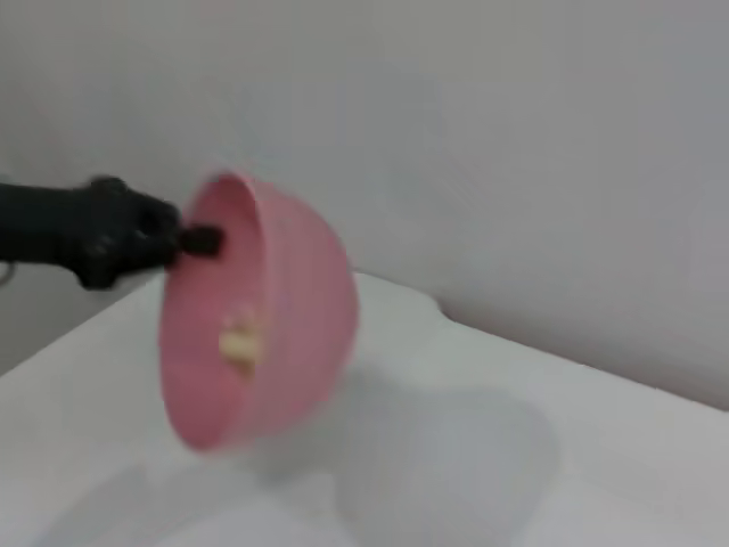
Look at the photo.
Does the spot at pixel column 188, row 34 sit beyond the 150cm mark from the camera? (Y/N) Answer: N
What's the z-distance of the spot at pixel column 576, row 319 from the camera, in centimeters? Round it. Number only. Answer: 53
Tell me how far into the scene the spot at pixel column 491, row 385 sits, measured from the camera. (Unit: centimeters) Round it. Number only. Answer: 52
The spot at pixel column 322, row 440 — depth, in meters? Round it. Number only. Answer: 0.52
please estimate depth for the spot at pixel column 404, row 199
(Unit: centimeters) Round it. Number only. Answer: 59
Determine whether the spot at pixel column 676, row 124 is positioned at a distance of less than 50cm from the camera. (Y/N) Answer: Y
